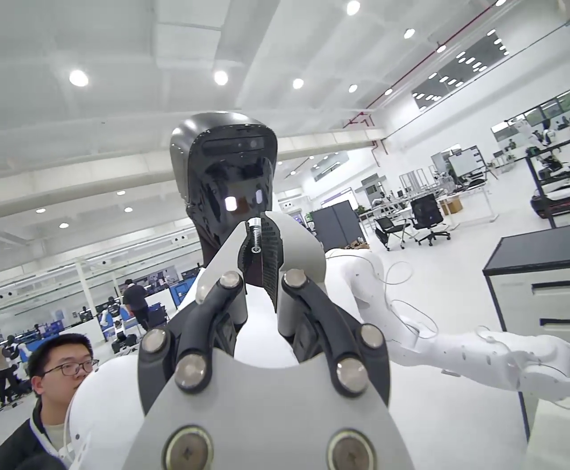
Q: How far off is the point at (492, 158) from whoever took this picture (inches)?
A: 149.8 in
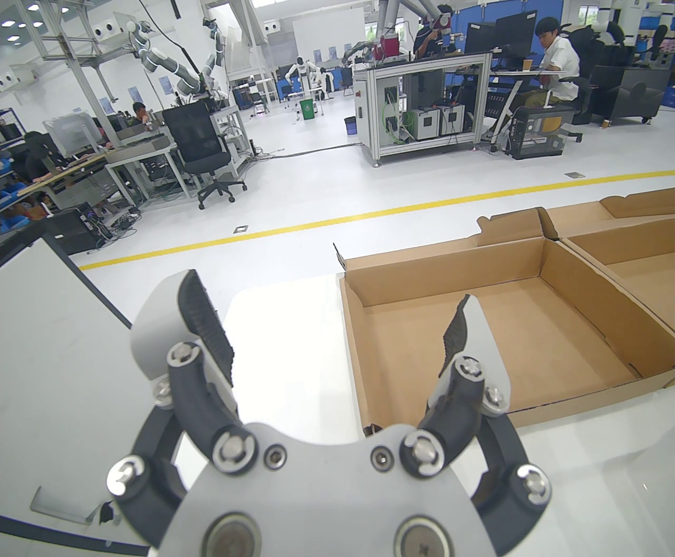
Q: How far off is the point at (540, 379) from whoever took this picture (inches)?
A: 10.7 in
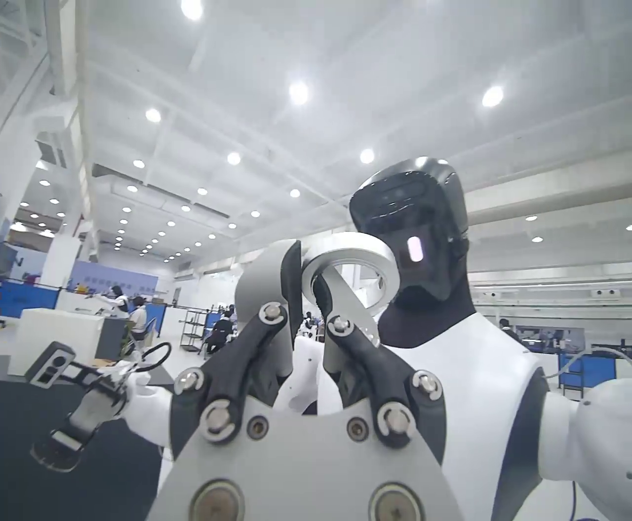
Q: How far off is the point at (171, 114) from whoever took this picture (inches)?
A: 157.8 in
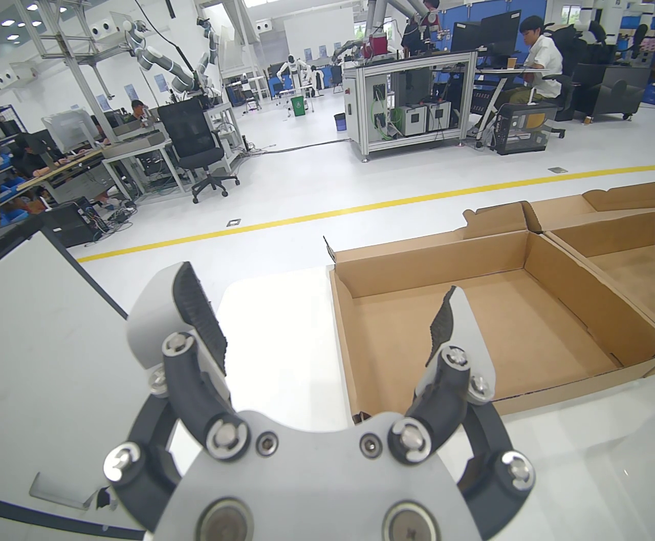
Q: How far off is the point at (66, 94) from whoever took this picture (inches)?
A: 127.7 in
